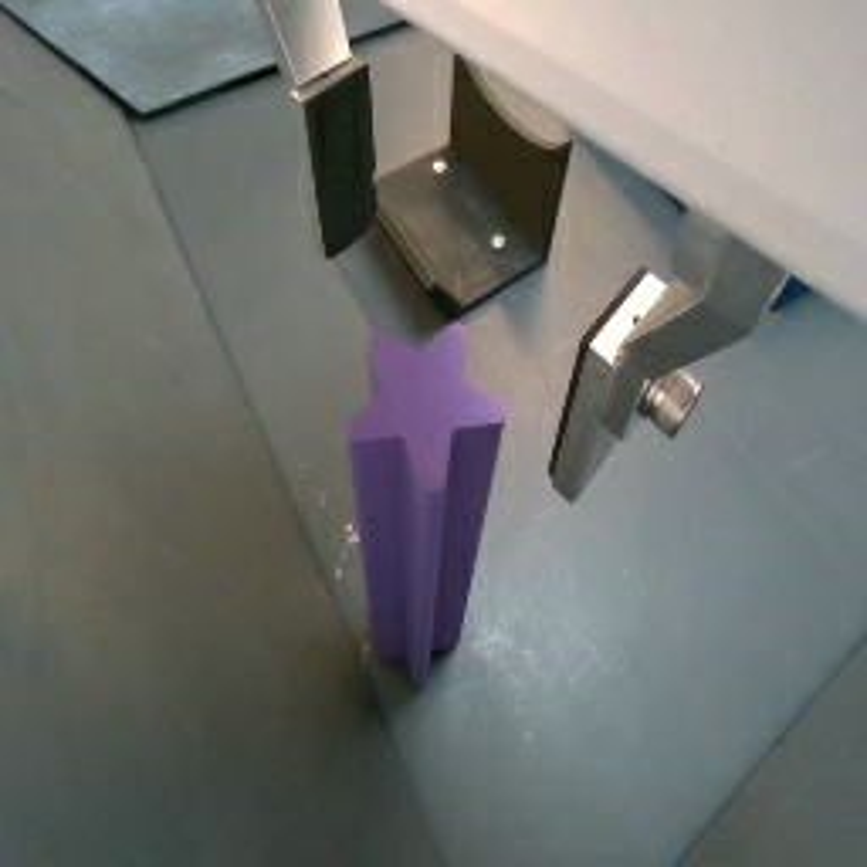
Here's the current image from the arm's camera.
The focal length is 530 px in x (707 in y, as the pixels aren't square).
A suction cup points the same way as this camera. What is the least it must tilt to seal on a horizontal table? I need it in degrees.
34°.
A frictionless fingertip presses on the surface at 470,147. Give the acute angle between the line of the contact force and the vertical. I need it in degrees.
88°.
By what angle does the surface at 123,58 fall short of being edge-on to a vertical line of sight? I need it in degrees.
47°.
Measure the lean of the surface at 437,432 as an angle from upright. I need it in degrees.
89°.
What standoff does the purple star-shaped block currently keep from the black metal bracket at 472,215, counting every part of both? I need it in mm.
142mm.
